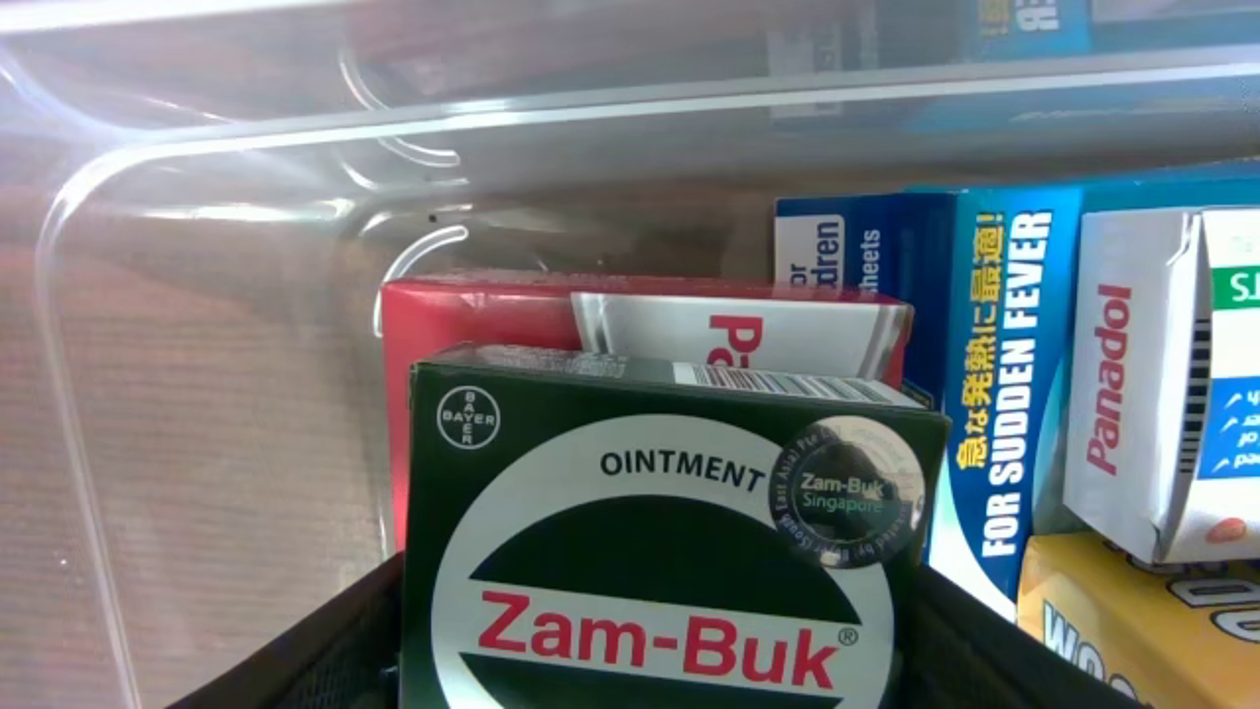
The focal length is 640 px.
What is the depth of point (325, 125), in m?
0.14
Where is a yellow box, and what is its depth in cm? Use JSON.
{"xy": [1148, 623], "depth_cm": 9.1}
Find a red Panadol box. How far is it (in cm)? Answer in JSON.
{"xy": [802, 331], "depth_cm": 10.1}
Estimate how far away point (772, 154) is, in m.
0.13
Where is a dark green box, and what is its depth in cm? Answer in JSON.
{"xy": [666, 524], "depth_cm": 7.5}
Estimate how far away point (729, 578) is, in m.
0.07
